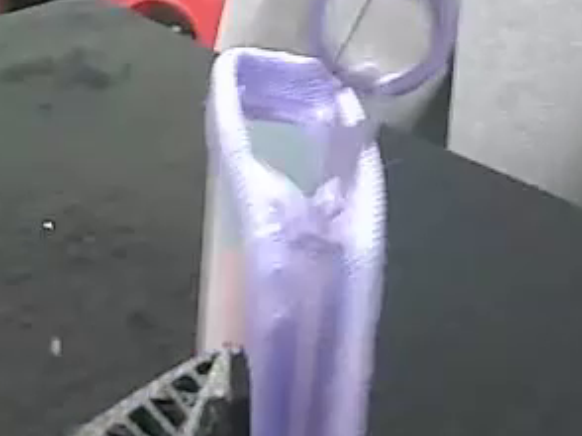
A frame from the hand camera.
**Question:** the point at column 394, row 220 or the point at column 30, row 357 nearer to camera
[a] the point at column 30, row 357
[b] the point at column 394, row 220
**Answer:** a

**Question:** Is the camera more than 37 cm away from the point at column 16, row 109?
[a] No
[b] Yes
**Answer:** b

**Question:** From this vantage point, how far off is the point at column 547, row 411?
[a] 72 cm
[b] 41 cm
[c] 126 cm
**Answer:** b

